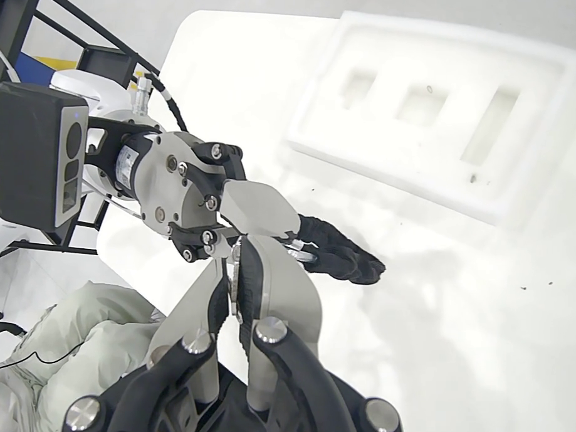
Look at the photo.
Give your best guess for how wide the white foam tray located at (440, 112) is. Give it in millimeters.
212
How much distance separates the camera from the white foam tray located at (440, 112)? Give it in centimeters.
35.7
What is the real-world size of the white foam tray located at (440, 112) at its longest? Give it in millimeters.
299
